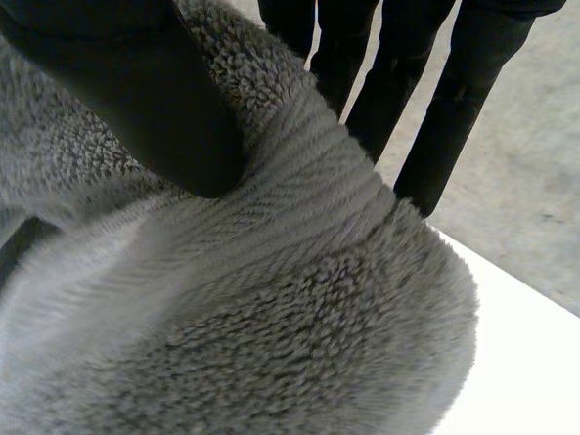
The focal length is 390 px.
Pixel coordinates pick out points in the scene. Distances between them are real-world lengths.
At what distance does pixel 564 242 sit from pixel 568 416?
28.9 cm

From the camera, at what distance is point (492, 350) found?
1.336 ft

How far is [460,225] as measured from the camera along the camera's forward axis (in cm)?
63.5

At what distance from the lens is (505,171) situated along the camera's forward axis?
0.578 meters

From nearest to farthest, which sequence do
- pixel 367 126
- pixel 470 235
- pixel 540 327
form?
1. pixel 367 126
2. pixel 540 327
3. pixel 470 235

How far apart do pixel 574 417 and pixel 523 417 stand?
7.2 centimetres

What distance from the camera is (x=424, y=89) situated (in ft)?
1.979

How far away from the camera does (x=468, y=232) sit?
63.1cm

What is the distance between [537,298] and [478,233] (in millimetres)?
126

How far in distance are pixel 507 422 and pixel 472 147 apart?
1.313 ft

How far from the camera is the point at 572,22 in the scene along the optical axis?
0.489 metres

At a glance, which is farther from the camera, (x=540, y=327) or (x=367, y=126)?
(x=540, y=327)

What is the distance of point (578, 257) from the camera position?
562 mm

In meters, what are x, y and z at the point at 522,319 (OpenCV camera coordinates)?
(0.298, 0.130, 0.491)

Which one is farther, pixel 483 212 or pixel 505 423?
pixel 483 212

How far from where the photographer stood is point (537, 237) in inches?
22.85

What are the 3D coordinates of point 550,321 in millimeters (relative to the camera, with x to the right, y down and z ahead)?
(349, 139, 513)

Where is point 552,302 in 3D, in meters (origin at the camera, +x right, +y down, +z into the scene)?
(0.394, 0.128, 0.574)

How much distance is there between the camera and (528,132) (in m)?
0.548

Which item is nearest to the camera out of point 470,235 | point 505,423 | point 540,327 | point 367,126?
point 367,126

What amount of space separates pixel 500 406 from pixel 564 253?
13.31 inches

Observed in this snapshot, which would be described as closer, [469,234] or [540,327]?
[540,327]

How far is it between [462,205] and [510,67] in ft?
0.707
